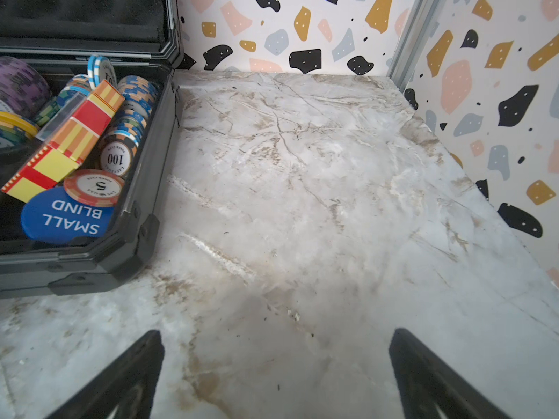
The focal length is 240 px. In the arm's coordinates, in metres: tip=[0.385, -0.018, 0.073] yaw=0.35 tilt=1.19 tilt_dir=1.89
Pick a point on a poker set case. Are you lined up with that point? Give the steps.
Poker set case: at (48, 32)
Where the gripper would land if it went straight down: (271, 370)
Error right in the picture: about -0.232 m
Error up in the picture: about 0.248 m
Picture right, in the arm's axes = (cos(yaw), sin(yaw)) = (cos(0.35), sin(0.35)) = (0.939, 0.343)
Picture up, in the arm's axes = (-sin(yaw), cos(yaw)) = (-0.343, 0.939)
Move = error right * picture right + error up * picture up = -0.232 * (0.939, 0.343) + 0.248 * (-0.343, 0.939) = (-0.303, 0.153) m
New position = tip + move = (0.385, -0.018) + (-0.303, 0.153) = (0.082, 0.135) m
Length of the move = sqrt((-0.303)^2 + 0.153^2) = 0.339 m
Lined up (within 0.02 m)? 0.339 >= 0.02, so no
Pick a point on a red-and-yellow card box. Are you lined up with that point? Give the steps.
Red-and-yellow card box: at (60, 156)
Where the gripper would land if it went straight down: (271, 370)
Error right in the picture: about -0.143 m
Error up in the picture: about 0.098 m
Picture right, in the arm's axes = (cos(yaw), sin(yaw)) = (cos(0.35), sin(0.35)) = (0.939, 0.343)
Picture up, in the arm's axes = (-sin(yaw), cos(yaw)) = (-0.343, 0.939)
Move = error right * picture right + error up * picture up = -0.143 * (0.939, 0.343) + 0.098 * (-0.343, 0.939) = (-0.168, 0.043) m
New position = tip + move = (0.385, -0.018) + (-0.168, 0.043) = (0.217, 0.025) m
Length of the move = sqrt((-0.168)^2 + 0.043^2) = 0.173 m
Lined up (within 0.02 m)? 0.173 >= 0.02, so no
